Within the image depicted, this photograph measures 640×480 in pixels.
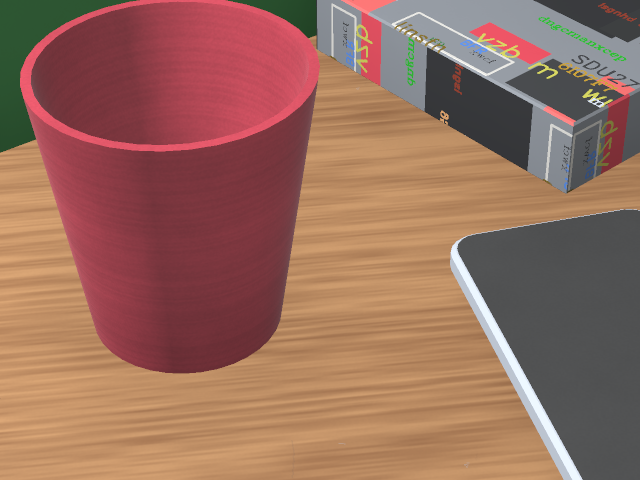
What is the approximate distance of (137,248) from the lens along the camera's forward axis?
17.52 inches

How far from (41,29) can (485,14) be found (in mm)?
162

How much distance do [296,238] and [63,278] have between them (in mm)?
77

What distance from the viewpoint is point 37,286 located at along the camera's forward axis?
515 mm

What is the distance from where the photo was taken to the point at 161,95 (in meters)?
0.496

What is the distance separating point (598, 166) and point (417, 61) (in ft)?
0.255

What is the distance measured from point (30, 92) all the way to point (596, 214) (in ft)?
0.637

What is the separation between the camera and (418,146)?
57.8 centimetres

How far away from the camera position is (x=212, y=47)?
0.488 meters

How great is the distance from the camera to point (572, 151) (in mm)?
543

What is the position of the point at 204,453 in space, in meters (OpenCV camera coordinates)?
(-0.032, 0.060, 0.454)

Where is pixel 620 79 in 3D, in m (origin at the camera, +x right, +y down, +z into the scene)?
(0.104, -0.055, 0.558)

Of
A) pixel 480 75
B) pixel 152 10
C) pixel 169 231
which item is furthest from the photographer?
pixel 480 75

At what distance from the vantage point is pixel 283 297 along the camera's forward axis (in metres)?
0.494

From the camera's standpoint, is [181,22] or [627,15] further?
[627,15]

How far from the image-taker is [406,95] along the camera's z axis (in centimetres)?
59.9

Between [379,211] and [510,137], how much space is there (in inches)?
2.20

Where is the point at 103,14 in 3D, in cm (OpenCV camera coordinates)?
(-6.4, -6.7, 47.7)

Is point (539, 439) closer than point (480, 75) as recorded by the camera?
Yes

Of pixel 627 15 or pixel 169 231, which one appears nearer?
pixel 169 231

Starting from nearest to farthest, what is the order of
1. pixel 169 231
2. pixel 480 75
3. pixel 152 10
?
pixel 169 231 < pixel 152 10 < pixel 480 75

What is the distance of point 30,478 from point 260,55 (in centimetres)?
14.0

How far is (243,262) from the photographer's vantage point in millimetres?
456
